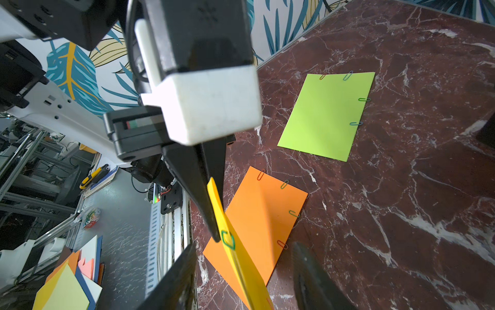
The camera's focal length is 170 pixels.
The estimated width of the lime green document is 15 cm.
The nearer to the camera, of the lime green document and the green paperclip, is the green paperclip.
